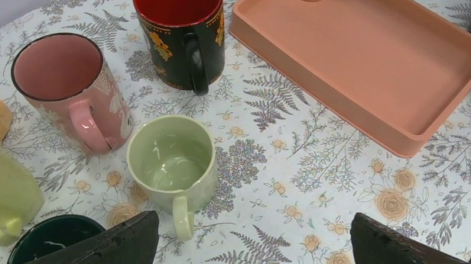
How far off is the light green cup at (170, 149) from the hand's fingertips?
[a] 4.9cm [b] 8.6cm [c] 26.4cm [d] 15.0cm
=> [c]
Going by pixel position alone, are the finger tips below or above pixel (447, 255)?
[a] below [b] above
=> [b]
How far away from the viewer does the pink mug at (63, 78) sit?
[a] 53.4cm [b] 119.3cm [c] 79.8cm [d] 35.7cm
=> [d]
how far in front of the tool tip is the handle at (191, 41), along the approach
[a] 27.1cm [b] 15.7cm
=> [a]
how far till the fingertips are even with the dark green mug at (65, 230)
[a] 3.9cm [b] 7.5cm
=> [b]
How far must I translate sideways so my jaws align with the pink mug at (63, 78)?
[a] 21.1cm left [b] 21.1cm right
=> [a]
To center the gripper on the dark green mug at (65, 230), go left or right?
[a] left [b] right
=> [a]
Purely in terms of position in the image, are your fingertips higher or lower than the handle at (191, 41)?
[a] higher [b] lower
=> [b]
